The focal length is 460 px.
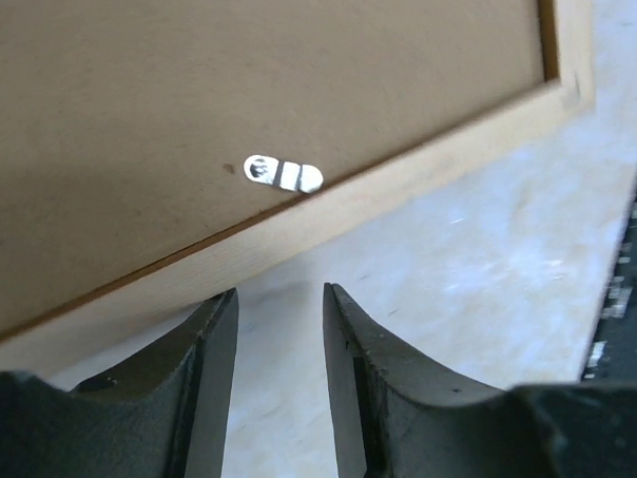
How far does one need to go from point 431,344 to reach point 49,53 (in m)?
0.17

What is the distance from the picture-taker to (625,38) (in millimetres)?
185

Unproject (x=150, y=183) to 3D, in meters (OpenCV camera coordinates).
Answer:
(-0.049, -0.016, 0.129)

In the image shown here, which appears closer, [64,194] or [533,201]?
[64,194]

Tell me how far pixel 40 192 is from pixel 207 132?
0.161 ft

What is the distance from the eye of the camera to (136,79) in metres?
0.12

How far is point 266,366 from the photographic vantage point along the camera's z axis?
0.17 meters

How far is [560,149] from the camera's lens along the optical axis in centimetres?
19.0

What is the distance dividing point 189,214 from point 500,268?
0.432 feet

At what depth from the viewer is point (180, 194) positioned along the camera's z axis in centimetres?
13.4

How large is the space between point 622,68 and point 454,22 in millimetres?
84

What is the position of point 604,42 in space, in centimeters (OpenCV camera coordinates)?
(10.8, -7.5, 18.2)

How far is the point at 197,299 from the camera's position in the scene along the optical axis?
0.14 m

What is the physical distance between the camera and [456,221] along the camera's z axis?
18.0 cm

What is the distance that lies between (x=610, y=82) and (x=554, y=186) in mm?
45

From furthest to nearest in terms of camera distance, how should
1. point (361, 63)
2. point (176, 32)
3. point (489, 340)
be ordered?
point (489, 340)
point (361, 63)
point (176, 32)

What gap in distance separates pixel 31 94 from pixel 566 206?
202 mm

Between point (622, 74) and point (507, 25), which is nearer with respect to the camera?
point (507, 25)

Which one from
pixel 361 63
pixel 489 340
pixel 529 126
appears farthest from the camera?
pixel 489 340

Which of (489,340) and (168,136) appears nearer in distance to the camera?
(168,136)

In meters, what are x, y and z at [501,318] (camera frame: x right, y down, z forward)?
(0.080, 0.035, 0.207)

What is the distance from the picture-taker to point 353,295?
17.2 centimetres

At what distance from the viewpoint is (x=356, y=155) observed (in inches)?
6.02
